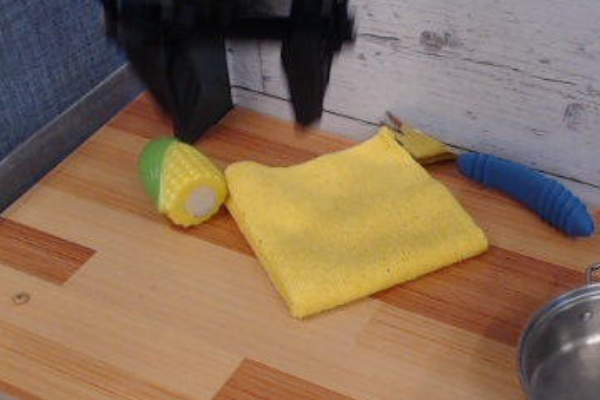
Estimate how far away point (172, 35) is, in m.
0.405
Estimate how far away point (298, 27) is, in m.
0.390
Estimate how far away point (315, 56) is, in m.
0.391
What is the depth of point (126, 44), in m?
0.398
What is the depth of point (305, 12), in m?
0.389
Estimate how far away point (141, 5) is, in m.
0.398
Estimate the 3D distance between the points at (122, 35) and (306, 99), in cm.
7.6
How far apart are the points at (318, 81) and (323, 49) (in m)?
0.013
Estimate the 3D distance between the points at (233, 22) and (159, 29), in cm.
2.9
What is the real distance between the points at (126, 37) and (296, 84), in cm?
6.8
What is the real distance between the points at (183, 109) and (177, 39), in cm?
3.7
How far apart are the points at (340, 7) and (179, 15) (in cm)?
6.7
